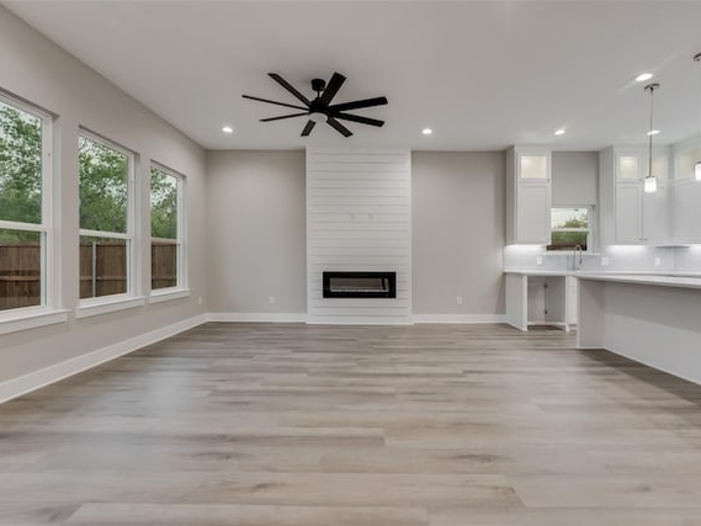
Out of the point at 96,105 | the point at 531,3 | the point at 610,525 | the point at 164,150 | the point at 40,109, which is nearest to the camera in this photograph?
the point at 610,525

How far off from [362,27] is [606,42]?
2037 millimetres

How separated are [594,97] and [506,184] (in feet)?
6.67

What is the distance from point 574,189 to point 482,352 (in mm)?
3767

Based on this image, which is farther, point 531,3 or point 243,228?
point 243,228

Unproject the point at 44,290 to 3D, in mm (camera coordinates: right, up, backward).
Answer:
(-2584, -230, -3041)

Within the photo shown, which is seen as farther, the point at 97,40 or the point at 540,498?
the point at 97,40

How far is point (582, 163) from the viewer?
585 cm

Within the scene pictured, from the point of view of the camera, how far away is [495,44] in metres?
2.95

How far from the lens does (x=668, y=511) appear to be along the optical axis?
1392 mm

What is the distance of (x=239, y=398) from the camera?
2.61 meters

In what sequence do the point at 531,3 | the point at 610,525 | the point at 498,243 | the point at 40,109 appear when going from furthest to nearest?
the point at 498,243
the point at 40,109
the point at 531,3
the point at 610,525

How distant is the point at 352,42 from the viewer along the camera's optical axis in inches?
116

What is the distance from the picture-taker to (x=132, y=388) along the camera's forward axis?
2.83 m

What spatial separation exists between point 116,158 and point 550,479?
15.7 feet

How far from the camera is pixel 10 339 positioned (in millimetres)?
2633

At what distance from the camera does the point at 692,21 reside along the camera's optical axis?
260 centimetres

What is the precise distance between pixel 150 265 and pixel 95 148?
1.47 m

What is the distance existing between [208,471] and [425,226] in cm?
494

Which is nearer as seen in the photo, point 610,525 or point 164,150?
point 610,525

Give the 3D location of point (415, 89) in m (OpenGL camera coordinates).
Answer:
(0.71, 1.87, -3.76)

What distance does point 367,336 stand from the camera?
15.6 ft

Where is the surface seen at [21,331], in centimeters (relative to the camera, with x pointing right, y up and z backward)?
(-248, -52, -271)
